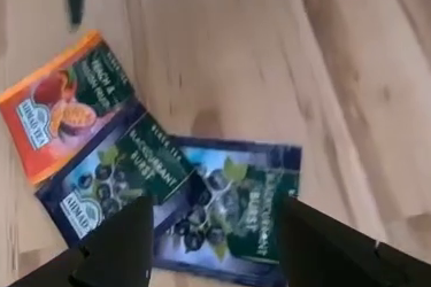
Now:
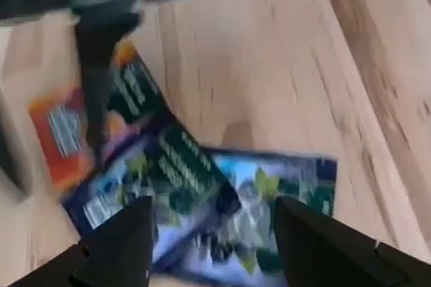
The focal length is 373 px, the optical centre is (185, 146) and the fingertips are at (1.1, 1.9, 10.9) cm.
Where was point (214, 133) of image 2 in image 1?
[183, 122]
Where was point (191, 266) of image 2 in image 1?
[166, 254]
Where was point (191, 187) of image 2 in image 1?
[161, 178]
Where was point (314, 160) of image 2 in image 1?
[280, 147]
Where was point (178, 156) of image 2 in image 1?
[149, 148]
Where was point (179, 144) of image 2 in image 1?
[150, 135]
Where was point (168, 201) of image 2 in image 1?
[141, 193]
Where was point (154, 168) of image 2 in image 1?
[126, 160]
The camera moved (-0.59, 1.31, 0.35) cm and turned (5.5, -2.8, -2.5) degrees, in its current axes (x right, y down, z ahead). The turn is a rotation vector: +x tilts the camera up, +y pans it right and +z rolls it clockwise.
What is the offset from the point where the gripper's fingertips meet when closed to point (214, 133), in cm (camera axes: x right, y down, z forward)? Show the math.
Match in image 1: (183, 122)
Lens distortion: small
With the camera's turn undone = (183, 122) rotated by (-5.5, 2.8, 2.5) degrees = (202, 158)
Shift in y = 158 − 133 = 25 px
Pixels from centre = 158 − 146 = 12 px
Depth = (focal length × move down − pixels from centre × move ahead) / shift = (373 × 1.31 − 12 × 0.35) / 25 = (488.63 − 4.2) / 25 = 484.43 / 25 = 19.4 cm
Right of the camera = (x − centre x) × depth / focal length = (214 − 185) × 19.4 / 373 = 1.5 cm
Down from the camera = (y − centre y) × depth / focal length = (133 − 146) × 19.4 / 373 = -0.7 cm
From the fingertips = (right, down, depth) − fingertips = (1.5, -0.7, 19.4) − (1.1, 1.9, 10.9) = (0.4, -2.6, 8.5) cm
Between the fingers? no
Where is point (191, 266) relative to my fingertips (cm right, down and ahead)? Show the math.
Match in image 1: (166, 254)
Lens distortion: small
With the camera's turn undone = (166, 254) rotated by (-5.5, 2.8, 2.5) degrees = (178, 293)
Shift in y = 293 − 266 = 27 px
Pixels from centre = 293 − 146 = 147 px
Depth = (focal length × move down − pixels from centre × move ahead) / shift = (373 × 1.31 − 147 × 0.35) / 27 = (488.63 − 51.45) / 27 = 437.18 / 27 = 16.2 cm
Right of the camera = (x − centre x) × depth / focal length = (191 − 185) × 16.2 / 373 = 0.3 cm
Down from the camera = (y − centre y) × depth / focal length = (266 − 146) × 16.2 / 373 = 5.2 cm
From the fingertips = (right, down, depth) − fingertips = (0.3, 5.2, 16.2) − (1.1, 1.9, 10.9) = (-0.8, 3.3, 5.3) cm
Between the fingers? no
